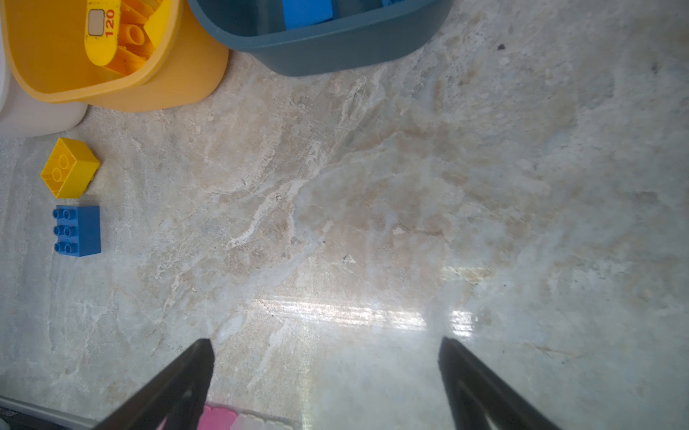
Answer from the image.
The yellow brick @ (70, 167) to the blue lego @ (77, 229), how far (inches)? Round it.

Roughly 2 inches.

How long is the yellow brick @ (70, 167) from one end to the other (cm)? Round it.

Roughly 6 centimetres.

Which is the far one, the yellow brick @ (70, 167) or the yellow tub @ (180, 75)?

The yellow brick.

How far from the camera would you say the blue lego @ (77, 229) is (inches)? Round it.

Roughly 9 inches.

